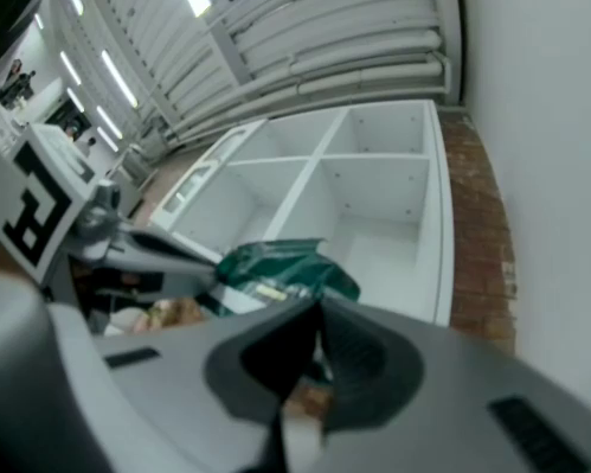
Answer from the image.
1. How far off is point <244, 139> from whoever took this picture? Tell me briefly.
I'd say 68.2 cm.
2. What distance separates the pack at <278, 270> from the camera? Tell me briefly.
It's 16.2 cm away.
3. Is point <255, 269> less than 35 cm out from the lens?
Yes.
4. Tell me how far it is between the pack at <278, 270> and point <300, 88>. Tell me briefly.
They're about 141.1 cm apart.
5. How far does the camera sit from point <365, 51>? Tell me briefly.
Around 64.0 cm.
